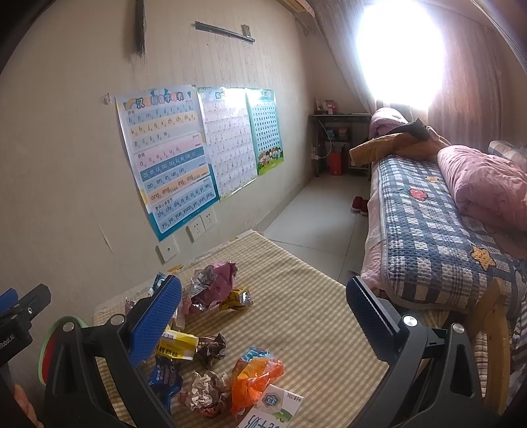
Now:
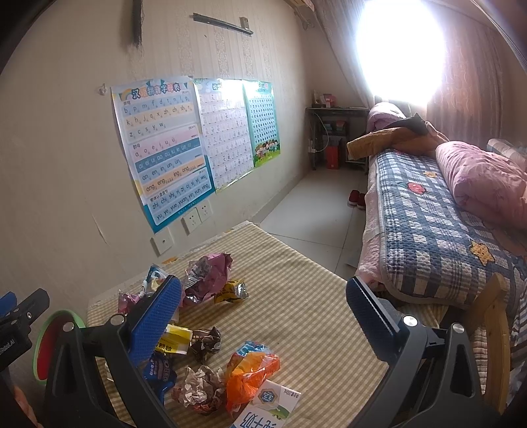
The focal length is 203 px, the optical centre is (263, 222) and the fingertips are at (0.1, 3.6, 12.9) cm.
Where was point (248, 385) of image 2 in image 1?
[253, 389]
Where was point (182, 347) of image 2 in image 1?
[188, 353]
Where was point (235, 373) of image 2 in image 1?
[240, 378]
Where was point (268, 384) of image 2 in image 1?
[271, 388]
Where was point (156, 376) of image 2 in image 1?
[162, 380]
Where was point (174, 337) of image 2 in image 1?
[180, 343]
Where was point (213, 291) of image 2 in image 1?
[218, 299]
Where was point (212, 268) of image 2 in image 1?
[218, 276]
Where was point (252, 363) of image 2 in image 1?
[256, 369]
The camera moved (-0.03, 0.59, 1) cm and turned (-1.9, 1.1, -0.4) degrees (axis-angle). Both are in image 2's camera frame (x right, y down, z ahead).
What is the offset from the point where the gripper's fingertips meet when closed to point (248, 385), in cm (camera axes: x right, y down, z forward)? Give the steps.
In image 1: (253, 389)
Lens distortion: too large to triangulate
Estimated depth ≈ 16.2 cm
Right of the camera ≈ -1.6 cm
Down from the camera ≈ 17.2 cm
From the fingertips = (right, down, depth) - fingertips = (-1.6, 17.2, 16.2) - (0.1, 3.6, 12.9) = (-1.7, 13.6, 3.3) cm
If I closed now, would that point be between the fingertips? no
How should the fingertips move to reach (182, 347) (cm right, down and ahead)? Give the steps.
In image 1: (188, 353)
Lens distortion: too large to triangulate
Estimated depth ≈ 24.8 cm
Right of the camera ≈ -12.3 cm
Down from the camera ≈ 19.1 cm
From the fingertips = (right, down, depth) - fingertips = (-12.3, 19.1, 24.8) - (0.1, 3.6, 12.9) = (-12.4, 15.5, 11.9) cm
If I closed now, would that point be between the fingertips? no
